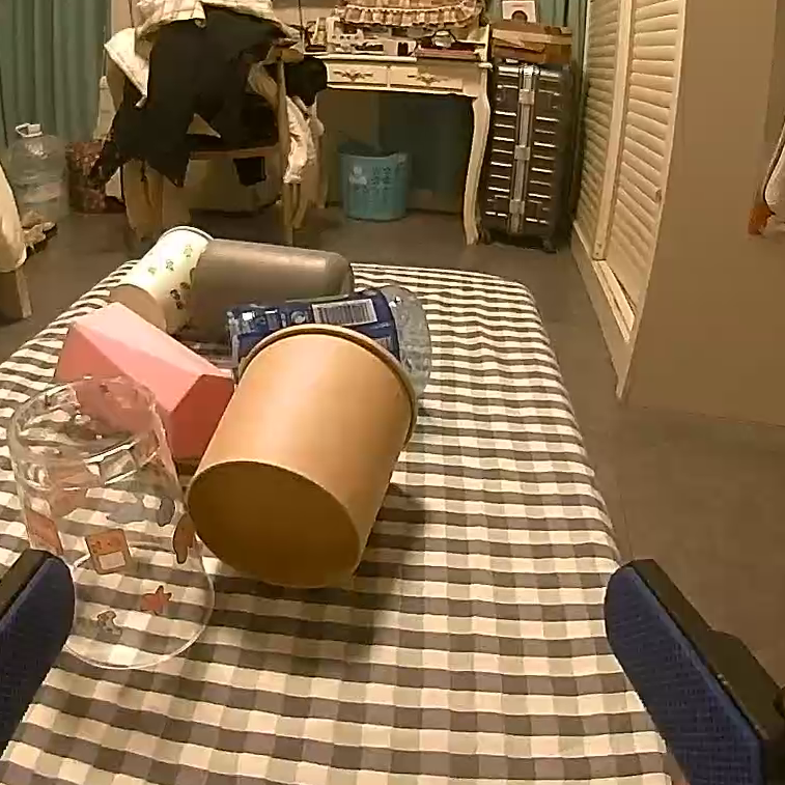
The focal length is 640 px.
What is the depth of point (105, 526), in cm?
19.7
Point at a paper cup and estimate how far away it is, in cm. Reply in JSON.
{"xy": [155, 288], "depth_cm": 42.7}
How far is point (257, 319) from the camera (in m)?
0.34
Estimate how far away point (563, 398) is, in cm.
40.3
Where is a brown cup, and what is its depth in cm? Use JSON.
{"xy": [292, 475], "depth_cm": 22.5}
